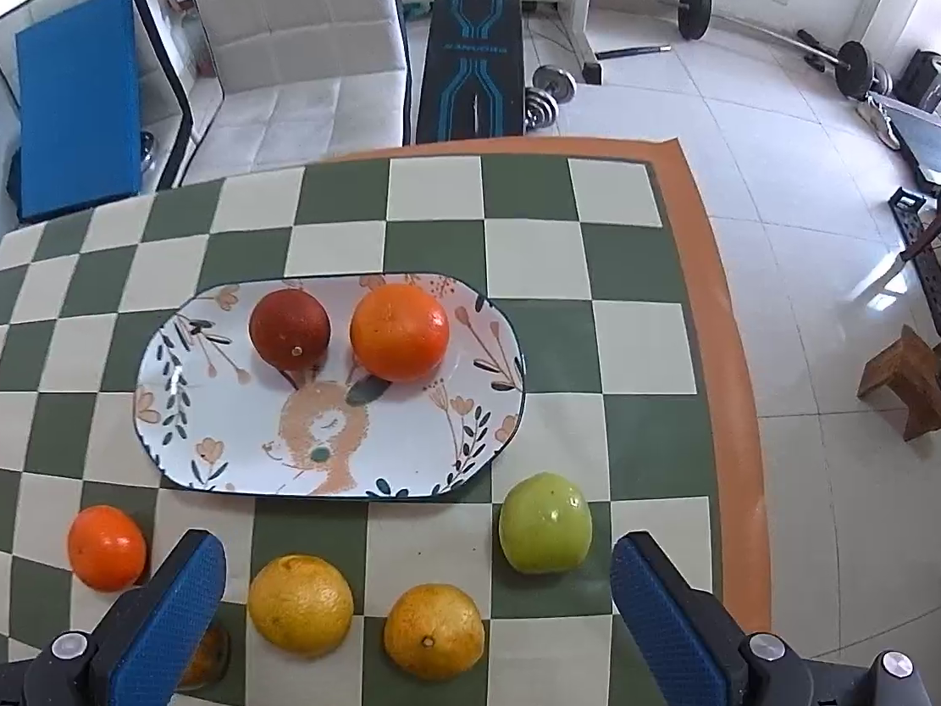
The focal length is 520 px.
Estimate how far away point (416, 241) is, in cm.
39.9
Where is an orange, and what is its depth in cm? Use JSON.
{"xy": [401, 332], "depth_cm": 31.2}
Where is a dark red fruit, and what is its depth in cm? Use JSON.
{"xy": [290, 327], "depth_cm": 31.8}
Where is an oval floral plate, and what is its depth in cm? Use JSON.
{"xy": [217, 428], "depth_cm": 35.0}
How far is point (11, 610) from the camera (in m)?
0.32
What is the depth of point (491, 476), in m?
0.33
